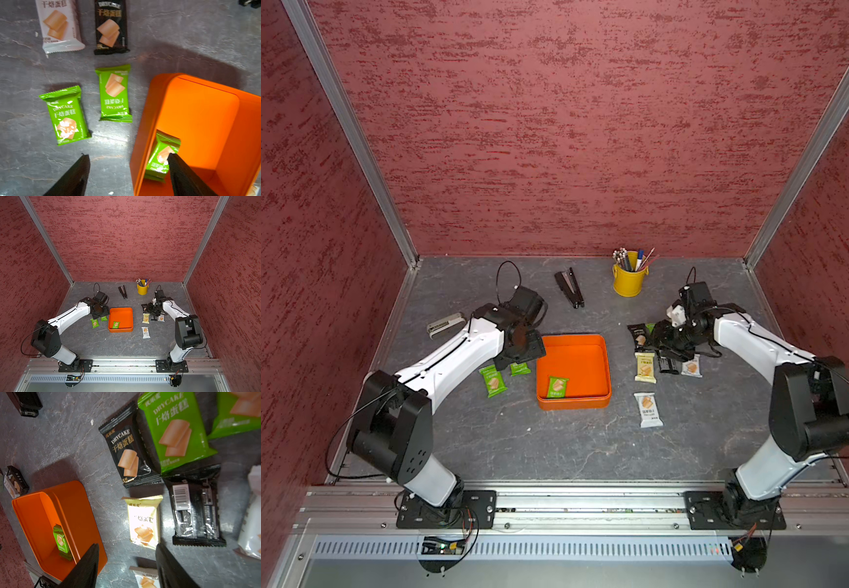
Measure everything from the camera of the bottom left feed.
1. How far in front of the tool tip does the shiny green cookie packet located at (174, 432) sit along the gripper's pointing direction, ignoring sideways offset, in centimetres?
5.4
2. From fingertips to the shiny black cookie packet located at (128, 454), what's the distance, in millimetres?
95
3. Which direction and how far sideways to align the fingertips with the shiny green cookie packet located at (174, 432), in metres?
right 0.046
